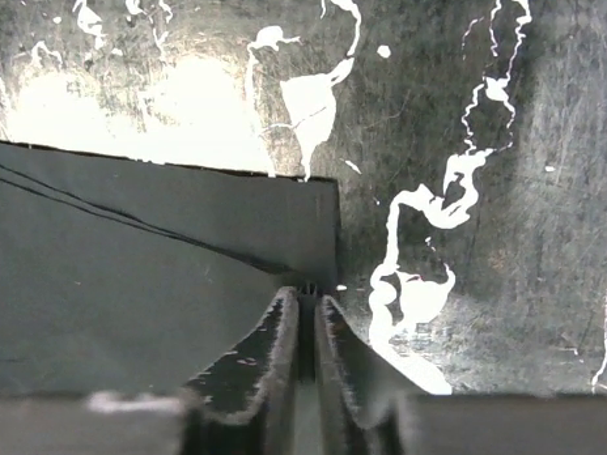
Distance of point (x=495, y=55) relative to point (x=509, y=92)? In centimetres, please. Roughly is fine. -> 1
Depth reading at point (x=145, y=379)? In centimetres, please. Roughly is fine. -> 18
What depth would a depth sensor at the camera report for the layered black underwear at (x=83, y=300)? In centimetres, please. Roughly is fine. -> 17
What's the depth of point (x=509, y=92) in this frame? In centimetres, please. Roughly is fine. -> 12
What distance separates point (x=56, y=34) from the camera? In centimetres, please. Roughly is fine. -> 14
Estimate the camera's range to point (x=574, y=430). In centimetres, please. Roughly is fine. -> 3
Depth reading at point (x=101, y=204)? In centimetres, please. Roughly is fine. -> 15
